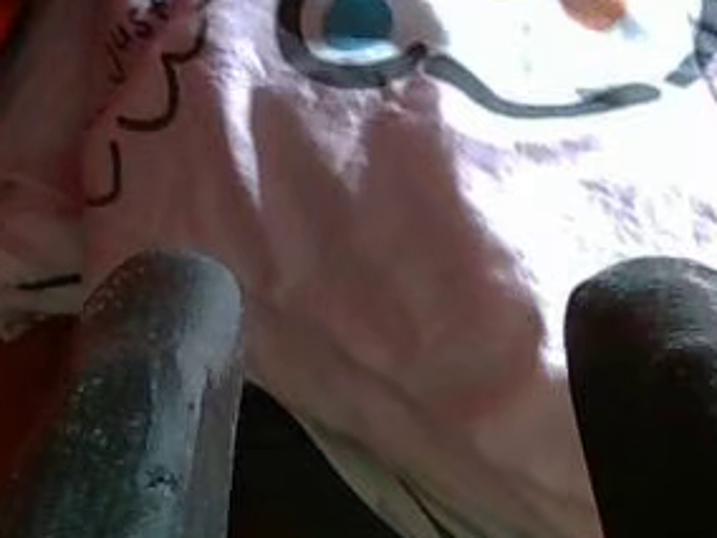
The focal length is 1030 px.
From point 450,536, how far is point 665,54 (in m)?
0.24

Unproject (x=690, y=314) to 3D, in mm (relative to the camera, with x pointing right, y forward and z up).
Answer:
(28, 87, -4)

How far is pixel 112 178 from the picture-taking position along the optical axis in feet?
1.34

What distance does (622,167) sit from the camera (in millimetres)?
347

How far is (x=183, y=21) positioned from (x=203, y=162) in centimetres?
5.8

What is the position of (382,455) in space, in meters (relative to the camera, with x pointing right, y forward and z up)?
(0.008, 0.396, -0.073)

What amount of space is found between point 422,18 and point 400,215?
7.5cm

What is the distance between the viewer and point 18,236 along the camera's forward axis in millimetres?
466

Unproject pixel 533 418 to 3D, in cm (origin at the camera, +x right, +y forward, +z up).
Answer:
(5.5, 32.9, -4.8)

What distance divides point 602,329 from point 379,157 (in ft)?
0.85

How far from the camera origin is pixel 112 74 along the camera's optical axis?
1.395 feet

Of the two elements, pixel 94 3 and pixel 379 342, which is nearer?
pixel 379 342

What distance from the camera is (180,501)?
6.4 cm

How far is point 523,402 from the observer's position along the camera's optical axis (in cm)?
32.9

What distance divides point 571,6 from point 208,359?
1.066 ft

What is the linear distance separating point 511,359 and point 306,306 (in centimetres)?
8.3

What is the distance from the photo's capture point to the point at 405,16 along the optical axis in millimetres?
367

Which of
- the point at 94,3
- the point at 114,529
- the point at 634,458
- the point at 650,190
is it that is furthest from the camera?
the point at 94,3

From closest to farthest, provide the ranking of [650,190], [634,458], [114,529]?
[114,529] → [634,458] → [650,190]

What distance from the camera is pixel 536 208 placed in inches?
13.28

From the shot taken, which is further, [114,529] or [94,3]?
[94,3]

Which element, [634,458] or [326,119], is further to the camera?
[326,119]

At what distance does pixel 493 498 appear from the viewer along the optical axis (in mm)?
356
